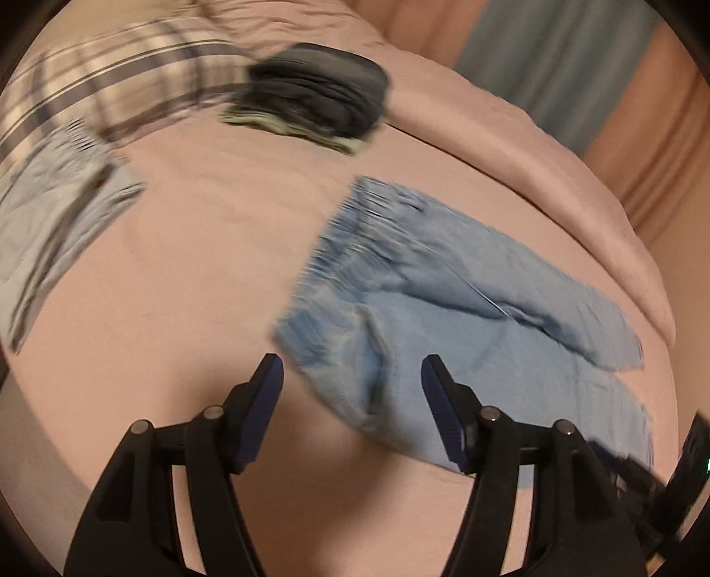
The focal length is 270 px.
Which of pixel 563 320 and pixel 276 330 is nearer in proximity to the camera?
pixel 276 330

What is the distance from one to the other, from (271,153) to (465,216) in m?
0.256

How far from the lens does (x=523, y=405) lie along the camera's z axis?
19.1 centimetres

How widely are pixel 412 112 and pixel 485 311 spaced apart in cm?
40.2

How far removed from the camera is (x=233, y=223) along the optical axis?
216 mm

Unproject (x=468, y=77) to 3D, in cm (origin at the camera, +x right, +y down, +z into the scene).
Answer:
(46.3, -88.1, 79.6)

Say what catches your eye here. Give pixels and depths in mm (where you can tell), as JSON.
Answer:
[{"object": "pale grey garment", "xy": [53, 209]}, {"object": "rolled pink duvet", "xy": [555, 178], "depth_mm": 424}, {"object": "plaid pillow", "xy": [111, 89]}, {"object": "pink bed sheet", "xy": [187, 275], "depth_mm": 176}]

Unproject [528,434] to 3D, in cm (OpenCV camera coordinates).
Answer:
(5.5, 4.6, 6.6)

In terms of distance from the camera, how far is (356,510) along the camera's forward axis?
0.401 ft

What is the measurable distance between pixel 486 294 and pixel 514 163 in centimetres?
36.8

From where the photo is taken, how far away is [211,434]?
62 millimetres

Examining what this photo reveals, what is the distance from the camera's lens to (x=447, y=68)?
75.2 centimetres

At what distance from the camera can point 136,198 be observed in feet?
0.651

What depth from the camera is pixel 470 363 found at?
0.655ft

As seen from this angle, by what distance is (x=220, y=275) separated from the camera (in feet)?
0.607

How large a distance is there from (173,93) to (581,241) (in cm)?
81.2

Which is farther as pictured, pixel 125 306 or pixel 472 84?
pixel 472 84

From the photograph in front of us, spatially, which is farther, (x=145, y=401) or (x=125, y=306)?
(x=125, y=306)
